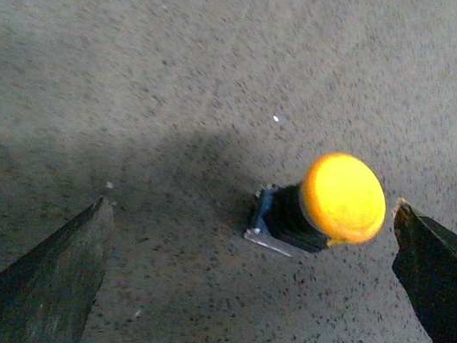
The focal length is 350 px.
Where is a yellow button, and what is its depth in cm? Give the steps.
Location: (344, 201)
Endpoints: (318, 159), (370, 238)
Apparent span = sqrt((370 - 318)^2 + (238 - 159)^2) = 95 px
Real span: about 3.7 cm
Distance from the camera = focal length * real span / apparent span = 350 * 3.7 / 95 = 13.6 cm
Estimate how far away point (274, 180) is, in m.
0.22
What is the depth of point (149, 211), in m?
0.19
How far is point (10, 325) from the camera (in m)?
0.06
